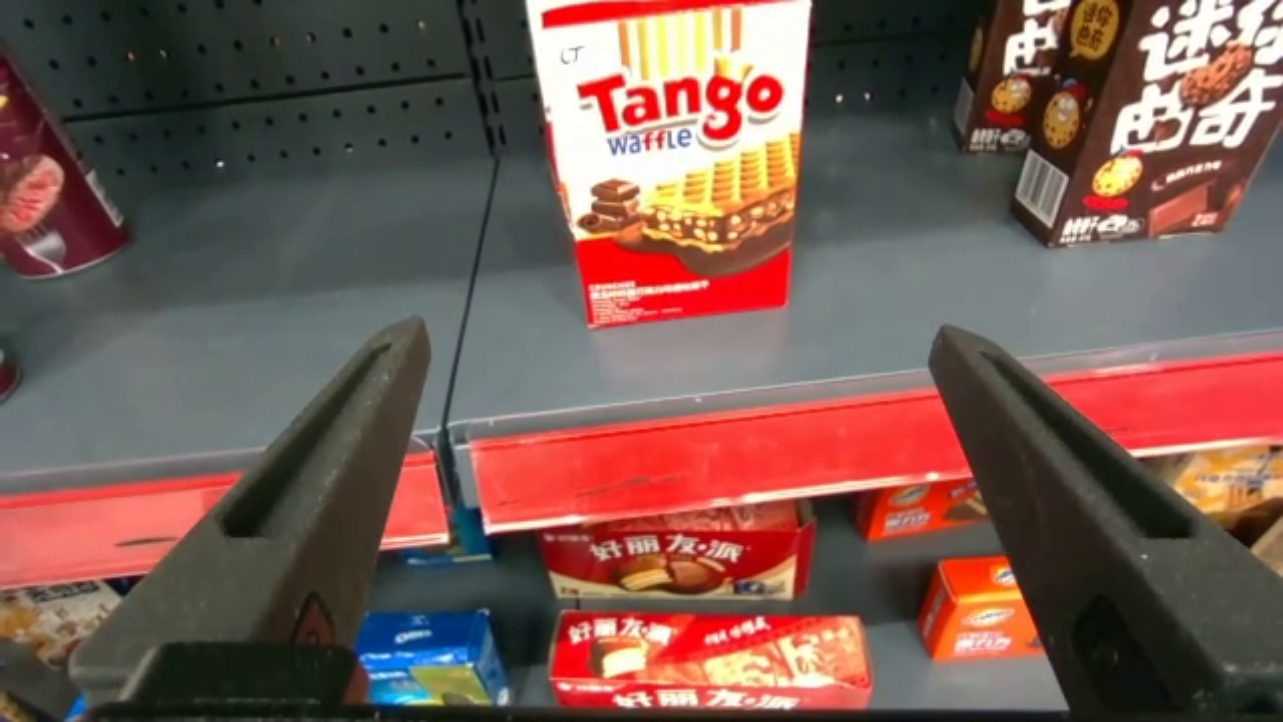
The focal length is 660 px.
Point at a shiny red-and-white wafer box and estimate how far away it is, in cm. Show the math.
Location: (672, 149)
Opposite edges: (552, 164), (798, 164)
Size in pixels = 798 - 552 = 246 px
Real size ~ 10.7 cm
Depth = focal length * real size / size in pixels = 660 * 10.7 / 246 = 28.7 cm
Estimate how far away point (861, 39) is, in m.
0.471
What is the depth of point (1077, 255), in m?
0.326
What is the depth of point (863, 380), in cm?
27.5
